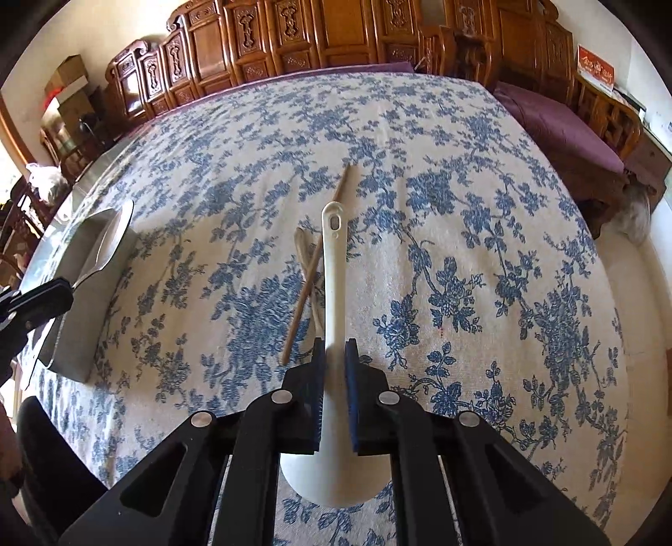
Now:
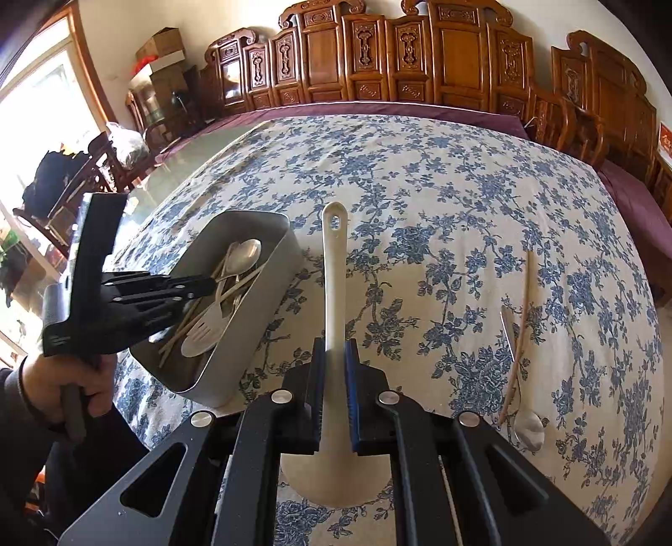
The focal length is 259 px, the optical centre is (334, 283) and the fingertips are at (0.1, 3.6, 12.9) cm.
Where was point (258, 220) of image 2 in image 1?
[103, 219]
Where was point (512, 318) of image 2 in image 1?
[309, 239]
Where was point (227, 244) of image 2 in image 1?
[92, 247]
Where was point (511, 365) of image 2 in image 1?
[301, 292]
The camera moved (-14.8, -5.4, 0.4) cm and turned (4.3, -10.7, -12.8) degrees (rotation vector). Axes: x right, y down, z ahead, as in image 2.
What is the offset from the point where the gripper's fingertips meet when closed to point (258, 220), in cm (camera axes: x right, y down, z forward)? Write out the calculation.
Match in image 1: (103, 219)
Lens distortion: too large to triangulate
Depth: about 29.4 cm
Right of the camera: about -9.0 cm
Down from the camera: about -7.6 cm
From the fingertips = (right, down, depth) - fingertips = (-9.0, -7.6, 29.4) - (0.1, 3.6, 12.9) = (-9.1, -11.2, 16.5) cm
Between the fingers? no
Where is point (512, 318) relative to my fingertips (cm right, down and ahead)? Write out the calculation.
Match in image 1: (309, 239)
Lens distortion: too large to triangulate
Depth: about 20.9 cm
Right of the camera: about 17.4 cm
Down from the camera: about 3.4 cm
From the fingertips = (right, down, depth) - fingertips = (17.4, 3.4, 20.9) - (0.1, 3.6, 12.9) = (17.3, -0.2, 8.0) cm
Between the fingers? no
